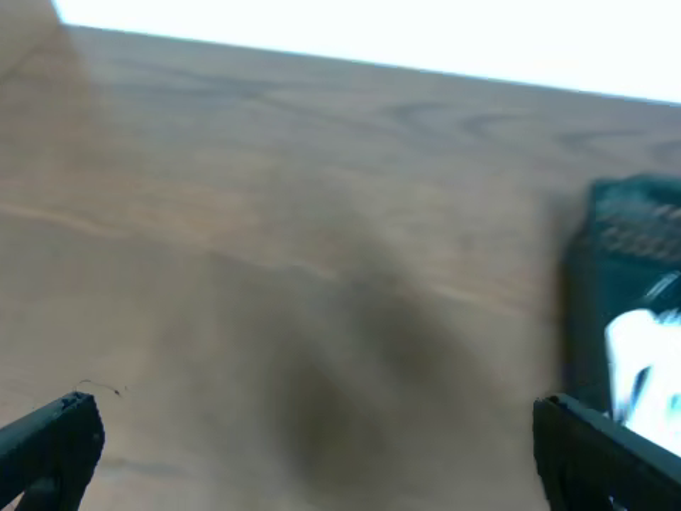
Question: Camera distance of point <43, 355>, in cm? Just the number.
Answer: 35.9

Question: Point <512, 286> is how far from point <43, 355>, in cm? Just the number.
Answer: 40.3

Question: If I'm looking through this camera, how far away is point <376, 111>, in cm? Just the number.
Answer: 55.6

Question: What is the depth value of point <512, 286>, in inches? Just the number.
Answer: 16.4

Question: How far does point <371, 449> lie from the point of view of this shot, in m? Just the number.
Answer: 0.331

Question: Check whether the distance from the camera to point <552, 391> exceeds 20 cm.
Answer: yes

